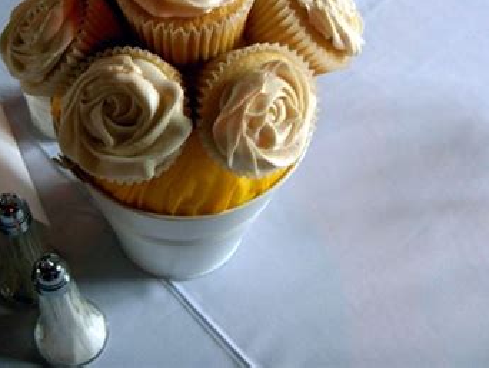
Which one is deeper in the image, the surface at (x=463, y=148) or the cupcake bouquet? Answer: The surface at (x=463, y=148) is deeper.
Is the surface at (x=170, y=186) farther from the camera than the surface at (x=95, y=291), or is it the other way around? Answer: My answer is the surface at (x=95, y=291).
Estimate how far from the lens the white ceramic pot at (x=179, y=235) is. In inches, please. Answer: The depth is 26.9 in.
How far is the cream frosting swirl at (x=123, y=119) to the white ceramic pot at (x=179, y=235), in inches? Answer: Somewhere around 4.2 in.
